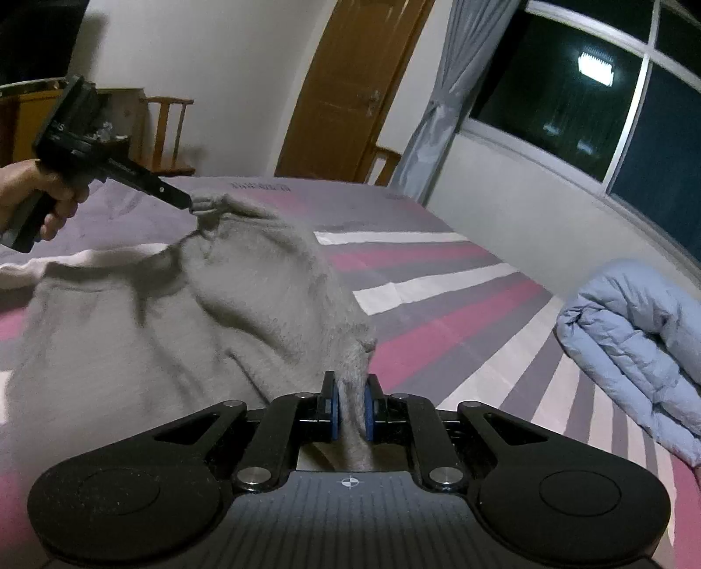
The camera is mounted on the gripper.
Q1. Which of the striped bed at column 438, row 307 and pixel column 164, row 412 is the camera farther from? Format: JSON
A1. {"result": "striped bed at column 438, row 307"}

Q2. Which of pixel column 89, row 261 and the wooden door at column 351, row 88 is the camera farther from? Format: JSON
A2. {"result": "wooden door at column 351, row 88"}

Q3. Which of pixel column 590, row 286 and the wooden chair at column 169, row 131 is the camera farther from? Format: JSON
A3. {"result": "wooden chair at column 169, row 131"}

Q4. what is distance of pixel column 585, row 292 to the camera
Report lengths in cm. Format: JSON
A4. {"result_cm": 52.8}

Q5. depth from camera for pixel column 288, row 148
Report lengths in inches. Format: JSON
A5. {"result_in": 85.0}

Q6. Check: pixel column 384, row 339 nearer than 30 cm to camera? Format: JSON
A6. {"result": false}

